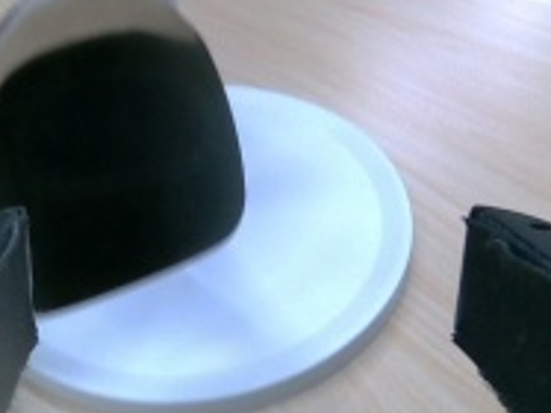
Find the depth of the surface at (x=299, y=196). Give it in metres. It's about 0.307 m away.
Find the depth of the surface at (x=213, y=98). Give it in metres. It's about 0.205 m away.
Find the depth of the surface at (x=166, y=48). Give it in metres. It's about 0.187 m away.
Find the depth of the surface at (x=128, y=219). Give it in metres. It's about 0.199 m away.
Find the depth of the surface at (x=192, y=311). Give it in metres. It's about 0.254 m away.
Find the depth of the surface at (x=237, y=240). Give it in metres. It's about 0.284 m away.
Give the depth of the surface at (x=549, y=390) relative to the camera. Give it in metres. The surface at (x=549, y=390) sits about 0.085 m away.
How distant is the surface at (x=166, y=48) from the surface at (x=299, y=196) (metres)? Best guess: 0.133 m.
